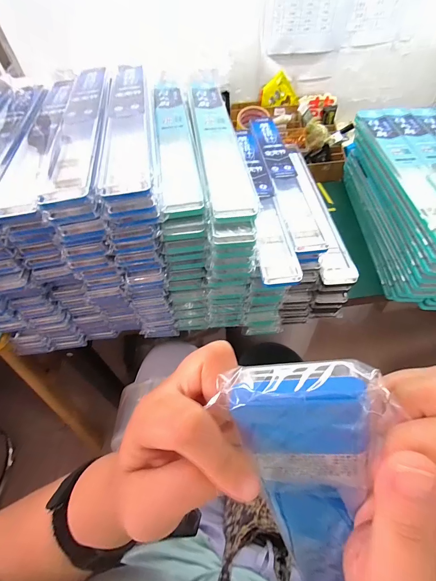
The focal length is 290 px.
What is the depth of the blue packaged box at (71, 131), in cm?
43.2
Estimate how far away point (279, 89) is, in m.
0.795
